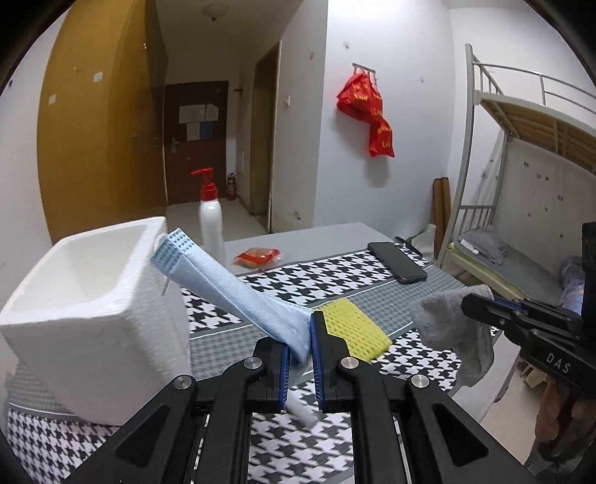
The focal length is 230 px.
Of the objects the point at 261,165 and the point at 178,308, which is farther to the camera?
the point at 261,165

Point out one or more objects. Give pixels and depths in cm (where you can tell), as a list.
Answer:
- yellow sponge (354, 328): 30.0 cm
- bunk bed (539, 125)
- houndstooth tablecloth (298, 283): 41.0 cm
- white foam box (93, 290)
- cloth (447, 328): 16.1 cm

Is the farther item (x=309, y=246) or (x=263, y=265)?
(x=309, y=246)

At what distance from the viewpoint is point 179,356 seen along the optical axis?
0.192 metres

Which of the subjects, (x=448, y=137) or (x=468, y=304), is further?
(x=448, y=137)

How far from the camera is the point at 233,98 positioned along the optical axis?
292.1 cm

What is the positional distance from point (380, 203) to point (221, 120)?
2924 mm

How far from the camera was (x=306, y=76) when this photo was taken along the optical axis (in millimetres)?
1222

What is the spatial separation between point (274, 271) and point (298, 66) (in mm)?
1698

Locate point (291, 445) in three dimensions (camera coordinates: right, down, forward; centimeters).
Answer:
(-0.8, 18.1, 16.9)

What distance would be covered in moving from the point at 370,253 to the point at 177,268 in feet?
1.632

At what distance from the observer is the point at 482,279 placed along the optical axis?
1.064 m

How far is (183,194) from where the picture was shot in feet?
10.990

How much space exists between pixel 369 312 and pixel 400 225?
1827mm

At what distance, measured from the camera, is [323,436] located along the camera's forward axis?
179 mm

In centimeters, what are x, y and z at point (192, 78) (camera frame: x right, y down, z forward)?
(-167.9, -283.2, 245.3)

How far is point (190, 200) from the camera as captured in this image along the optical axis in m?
3.452

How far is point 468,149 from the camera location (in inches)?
37.35
